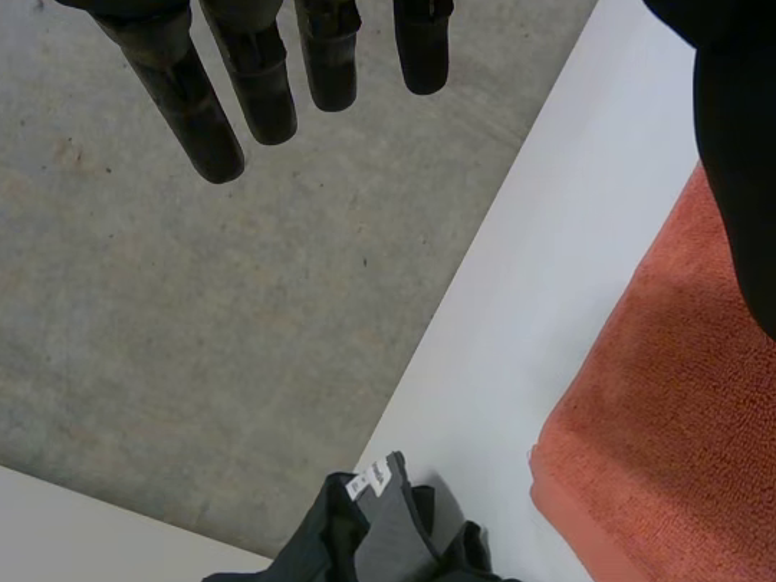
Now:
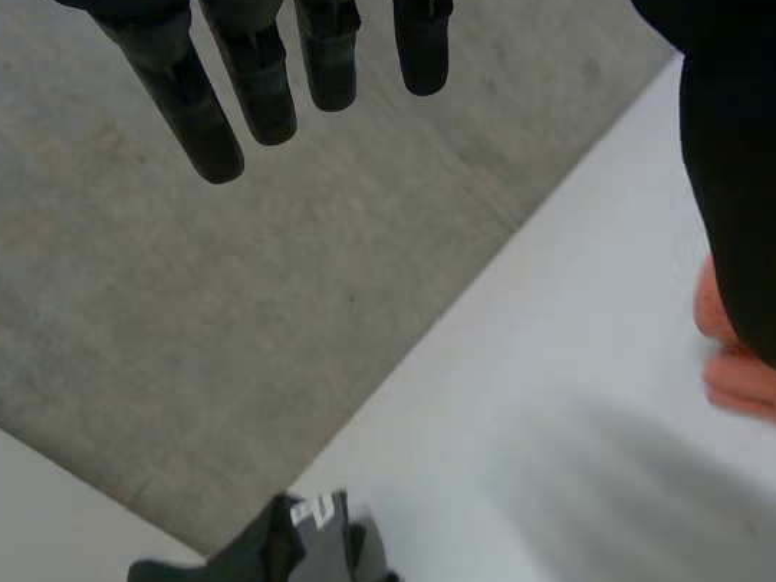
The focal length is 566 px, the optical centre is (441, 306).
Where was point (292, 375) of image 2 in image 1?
[324, 358]
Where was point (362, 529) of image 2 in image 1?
[430, 489]
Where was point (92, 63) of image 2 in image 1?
[29, 81]
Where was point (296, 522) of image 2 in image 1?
[354, 496]
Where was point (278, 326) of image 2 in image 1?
[296, 310]
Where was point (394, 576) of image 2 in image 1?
[473, 526]
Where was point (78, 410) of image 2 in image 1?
[118, 445]
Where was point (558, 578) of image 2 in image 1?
[664, 475]
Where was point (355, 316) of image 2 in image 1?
[373, 280]
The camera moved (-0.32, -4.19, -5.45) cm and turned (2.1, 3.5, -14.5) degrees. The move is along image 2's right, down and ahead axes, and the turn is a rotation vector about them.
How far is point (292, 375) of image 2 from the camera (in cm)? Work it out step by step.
In image 1: (324, 358)
Lens distortion: small
Corrected for the turn = (324, 358) rotated by (-2.1, -3.5, 14.5) degrees = (275, 344)
Parallax in y = 344 - 375 = -31 px
Pixels from centre = 344 - 306 = 38 px
Depth = (focal length * move down - pixels from centre * move ahead) / parallax = (566 * (-4.19) - 38 * (-5.45)) / (-31) = (-2371.54 - (-207.1)) / (-31) = -2164.44 / (-31) = 69.8 cm
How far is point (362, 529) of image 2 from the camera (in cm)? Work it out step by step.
In image 1: (430, 489)
Lens distortion: small
Corrected for the turn = (430, 489) rotated by (-2.1, -3.5, 14.5) degrees = (346, 500)
Parallax in y = 500 - 529 = -29 px
Pixels from centre = 500 - 306 = 194 px
Depth = (focal length * move down - pixels from centre * move ahead) / parallax = (566 * (-4.19) - 194 * (-5.45)) / (-29) = (-2371.54 - (-1057.3)) / (-29) = -1314.24 / (-29) = 45.3 cm
